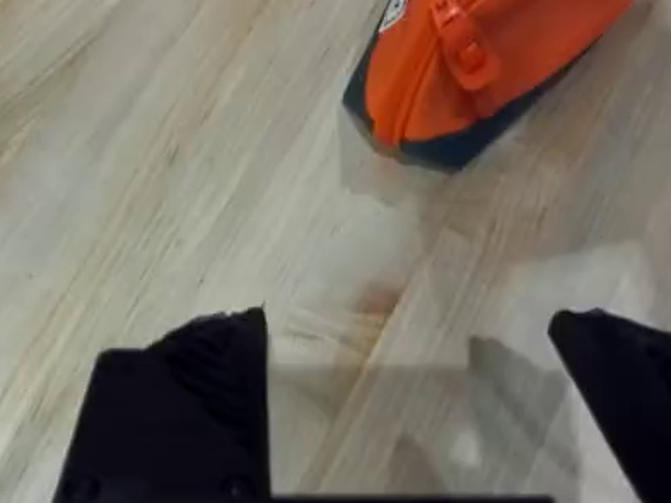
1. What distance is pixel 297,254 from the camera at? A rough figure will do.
329mm
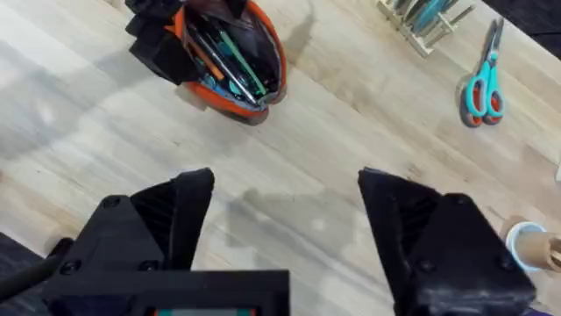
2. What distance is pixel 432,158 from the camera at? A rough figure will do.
552mm
